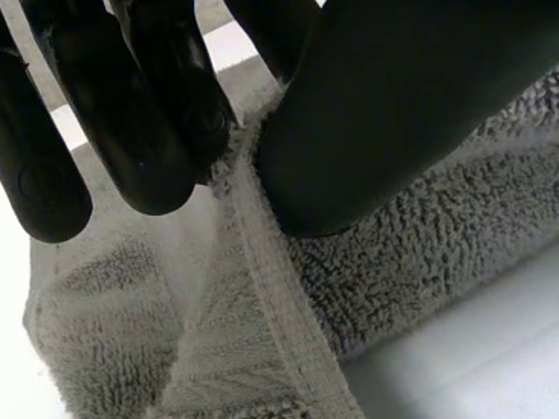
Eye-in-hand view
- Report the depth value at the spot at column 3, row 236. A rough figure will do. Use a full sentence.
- Looking through the camera, the spot at column 3, row 236 is about 38 cm away.
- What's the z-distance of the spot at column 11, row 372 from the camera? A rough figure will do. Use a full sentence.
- The distance from the camera to the spot at column 11, row 372 is 25 cm.
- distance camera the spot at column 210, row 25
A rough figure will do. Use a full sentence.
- The spot at column 210, row 25 is at a depth of 64 cm.
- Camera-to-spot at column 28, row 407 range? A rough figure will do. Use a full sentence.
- The range from the camera to the spot at column 28, row 407 is 23 cm.
